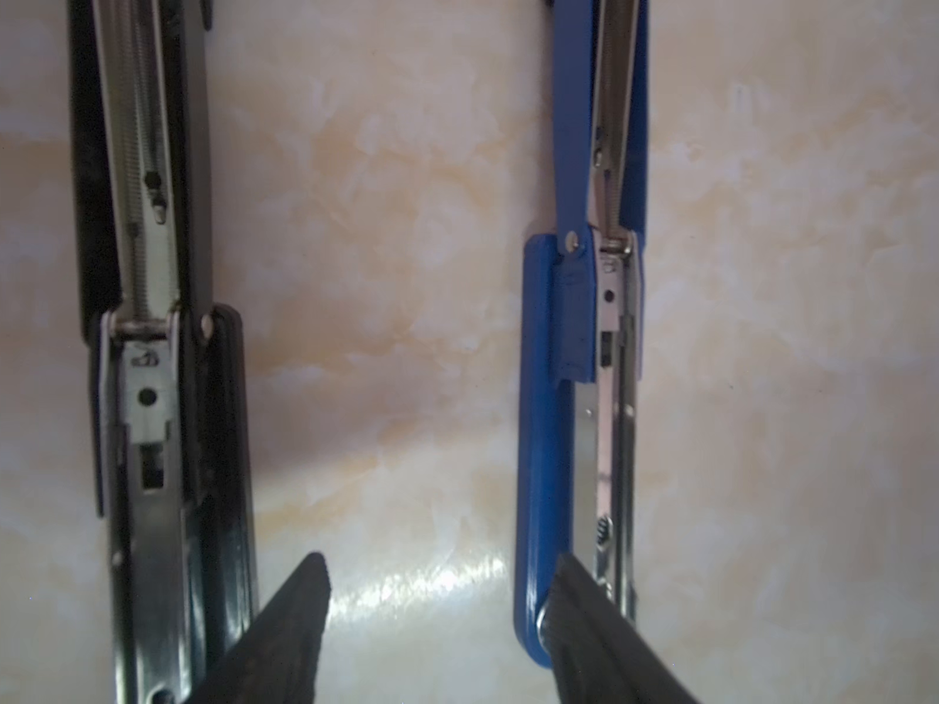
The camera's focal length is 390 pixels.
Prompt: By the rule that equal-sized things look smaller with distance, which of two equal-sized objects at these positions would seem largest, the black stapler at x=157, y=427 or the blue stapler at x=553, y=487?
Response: the black stapler

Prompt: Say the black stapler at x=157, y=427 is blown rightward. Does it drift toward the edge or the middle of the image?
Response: the middle

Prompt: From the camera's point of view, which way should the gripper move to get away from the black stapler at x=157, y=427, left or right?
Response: right

